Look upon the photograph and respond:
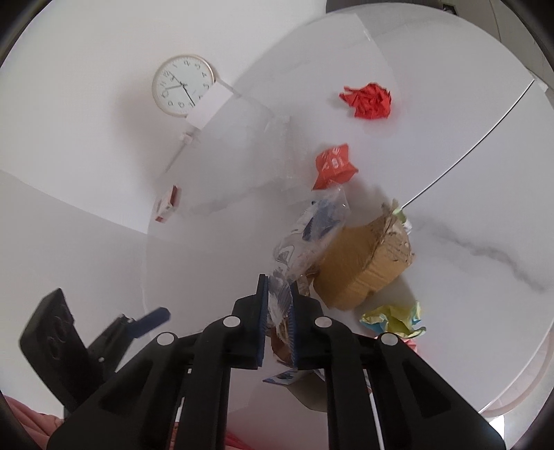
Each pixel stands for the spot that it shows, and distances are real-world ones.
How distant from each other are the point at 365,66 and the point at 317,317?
39.0 cm

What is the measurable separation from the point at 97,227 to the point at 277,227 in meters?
1.149

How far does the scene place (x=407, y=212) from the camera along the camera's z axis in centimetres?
17.6

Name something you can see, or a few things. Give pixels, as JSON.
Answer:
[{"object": "clear plastic bag", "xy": [308, 243]}, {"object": "white table", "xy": [468, 193]}]

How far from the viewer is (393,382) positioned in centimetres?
4.5

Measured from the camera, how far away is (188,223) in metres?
0.500

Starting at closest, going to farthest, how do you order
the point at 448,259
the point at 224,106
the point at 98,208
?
the point at 448,259 < the point at 224,106 < the point at 98,208

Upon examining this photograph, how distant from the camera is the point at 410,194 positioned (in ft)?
0.583

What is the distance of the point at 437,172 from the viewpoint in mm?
161

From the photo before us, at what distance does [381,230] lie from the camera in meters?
0.142

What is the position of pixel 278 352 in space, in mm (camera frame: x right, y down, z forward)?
(3, 120, 181)

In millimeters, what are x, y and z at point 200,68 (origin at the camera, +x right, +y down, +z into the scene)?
(-268, -567, 565)

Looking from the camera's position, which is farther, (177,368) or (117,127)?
(117,127)

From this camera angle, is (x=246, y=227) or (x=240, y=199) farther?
(x=240, y=199)

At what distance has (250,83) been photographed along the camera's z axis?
0.570 m

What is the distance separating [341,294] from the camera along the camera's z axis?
0.529 ft

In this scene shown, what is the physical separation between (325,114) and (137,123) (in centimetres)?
79.6

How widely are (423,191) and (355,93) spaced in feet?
0.452
